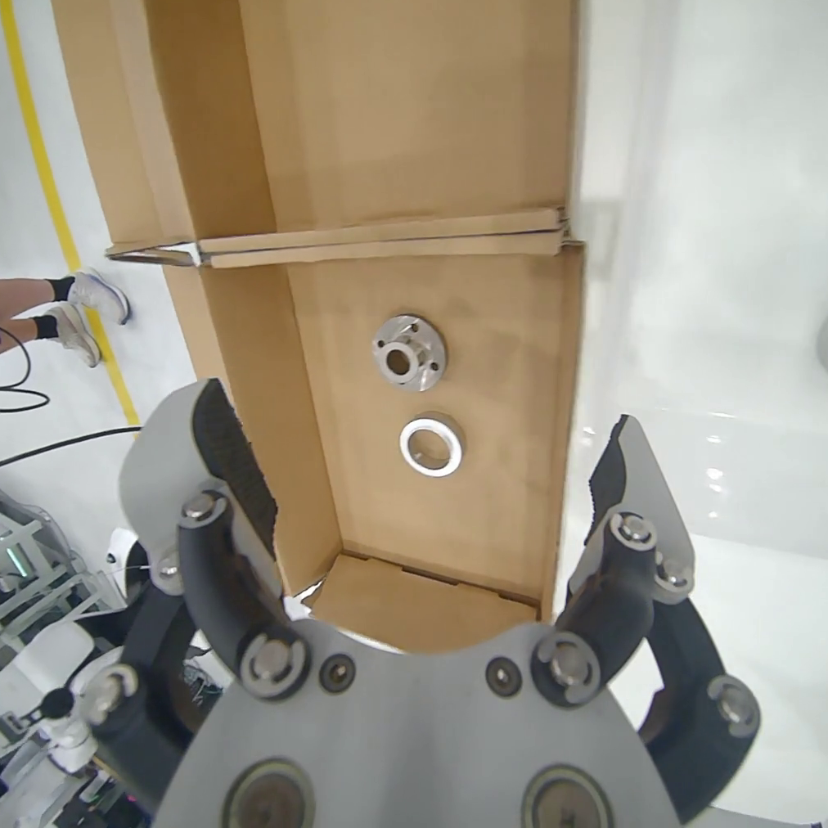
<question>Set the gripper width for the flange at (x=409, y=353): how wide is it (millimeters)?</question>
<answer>47</answer>
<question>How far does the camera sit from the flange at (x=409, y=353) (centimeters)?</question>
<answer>25.7</answer>
